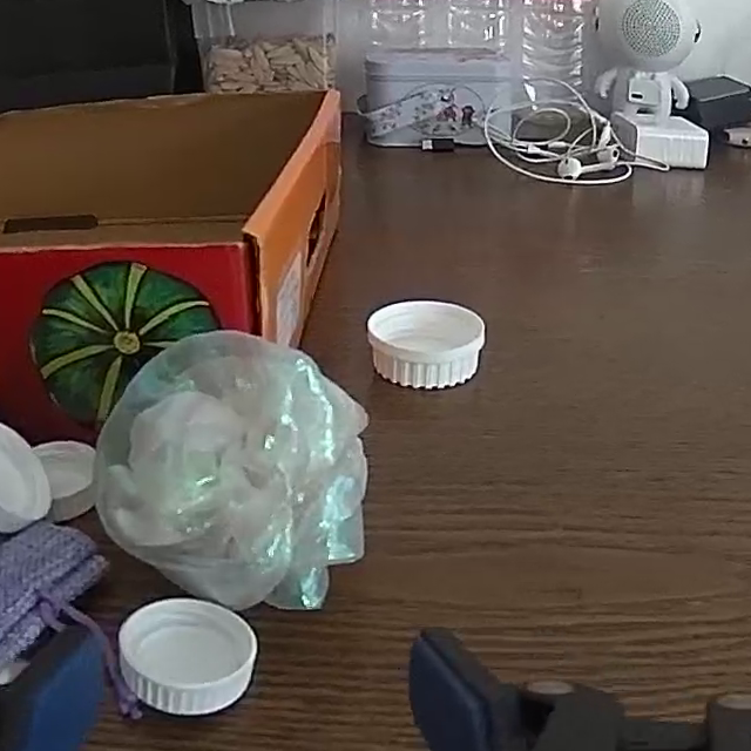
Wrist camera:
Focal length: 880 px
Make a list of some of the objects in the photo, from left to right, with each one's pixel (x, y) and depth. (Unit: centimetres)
1. white plastic cap: [69, 467], 25.6 cm
2. white plastic cap: [178, 656], 18.9 cm
3. white plastic cap: [421, 344], 31.3 cm

